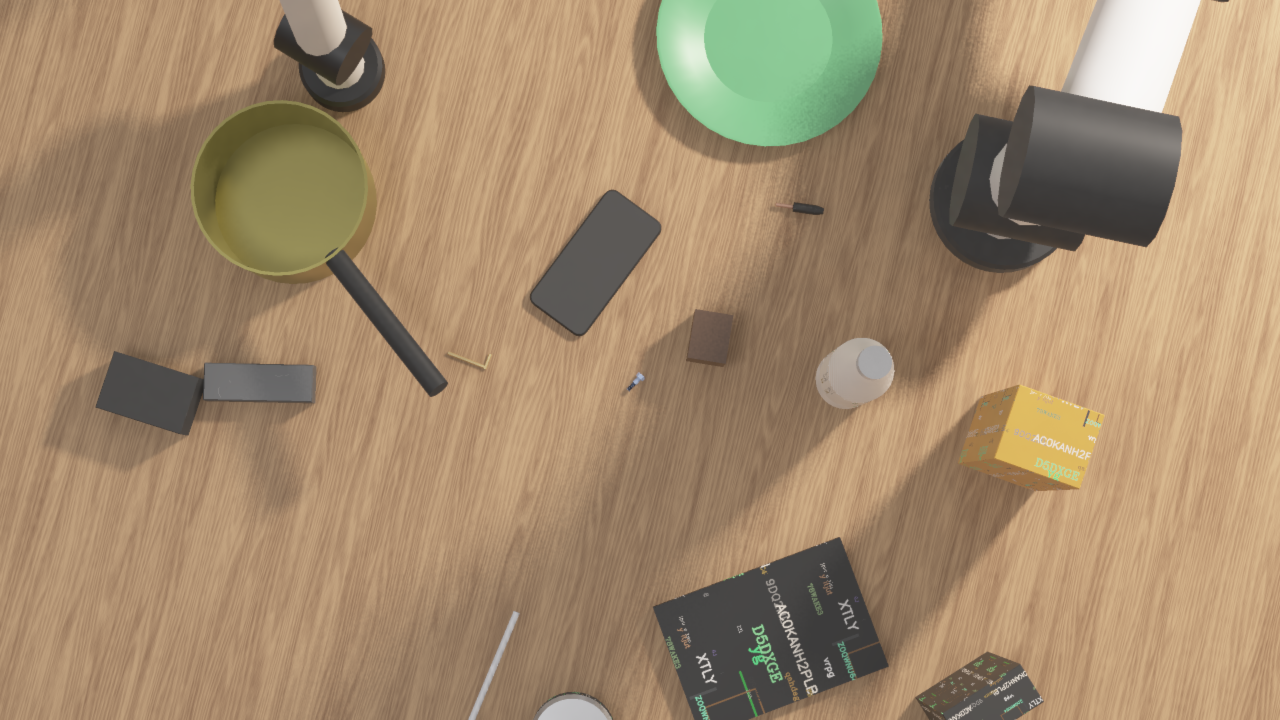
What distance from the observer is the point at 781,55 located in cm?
203.9

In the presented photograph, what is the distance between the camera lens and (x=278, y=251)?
6.620 feet

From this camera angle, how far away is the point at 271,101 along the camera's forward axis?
1.937m

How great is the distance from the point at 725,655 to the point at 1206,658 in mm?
480

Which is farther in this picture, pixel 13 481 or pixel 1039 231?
pixel 13 481

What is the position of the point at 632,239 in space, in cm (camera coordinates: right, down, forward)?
(-0.8, -12.1, 201.9)

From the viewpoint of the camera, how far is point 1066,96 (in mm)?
1599

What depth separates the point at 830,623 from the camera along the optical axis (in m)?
1.987

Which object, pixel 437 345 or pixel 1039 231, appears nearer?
pixel 1039 231

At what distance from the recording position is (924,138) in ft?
6.688

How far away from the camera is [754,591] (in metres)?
1.988

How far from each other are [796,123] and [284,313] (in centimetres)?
54.8

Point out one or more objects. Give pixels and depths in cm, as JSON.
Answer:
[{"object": "pot", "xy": [297, 209], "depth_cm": 202.1}, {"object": "block", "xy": [259, 383], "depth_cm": 198.8}]

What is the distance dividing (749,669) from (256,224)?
66.2 cm

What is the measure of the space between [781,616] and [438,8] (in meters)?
0.703

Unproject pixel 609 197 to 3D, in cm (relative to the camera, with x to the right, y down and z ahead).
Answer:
(-3.1, -16.3, 202.2)

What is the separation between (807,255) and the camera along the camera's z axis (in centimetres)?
202.8
